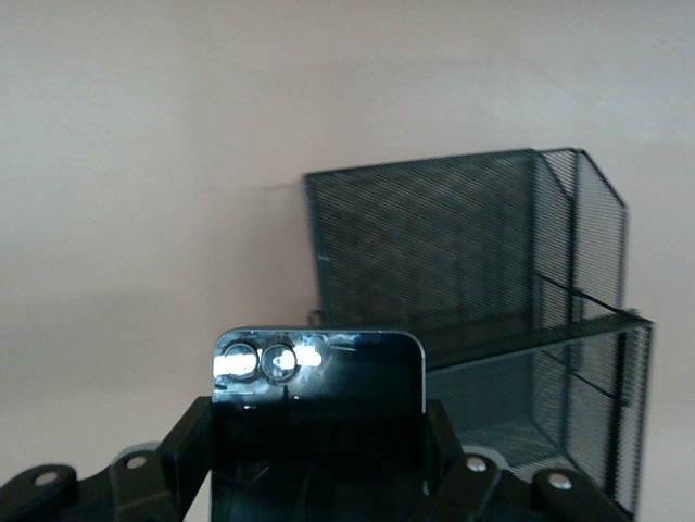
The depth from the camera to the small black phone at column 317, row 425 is 14.3 cm.
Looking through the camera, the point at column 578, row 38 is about 42.1 cm away.
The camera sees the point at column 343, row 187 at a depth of 40.2 cm.
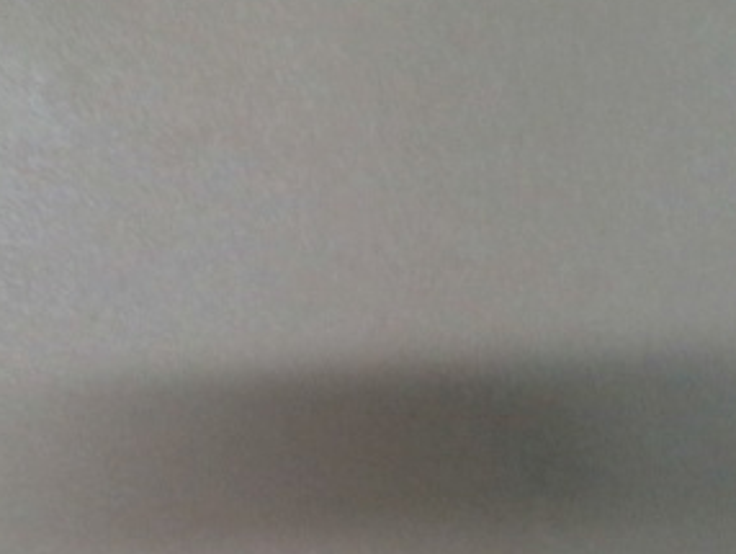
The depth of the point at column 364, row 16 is 19.0 cm.
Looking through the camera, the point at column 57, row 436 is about 18.1 cm away.
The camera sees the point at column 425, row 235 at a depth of 19.0 cm.
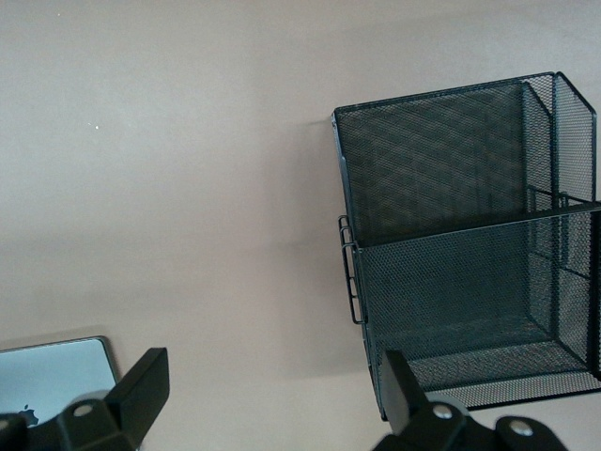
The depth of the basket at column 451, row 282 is 50.7 cm.
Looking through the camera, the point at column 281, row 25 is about 44.2 cm away.
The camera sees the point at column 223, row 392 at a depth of 55.9 cm.
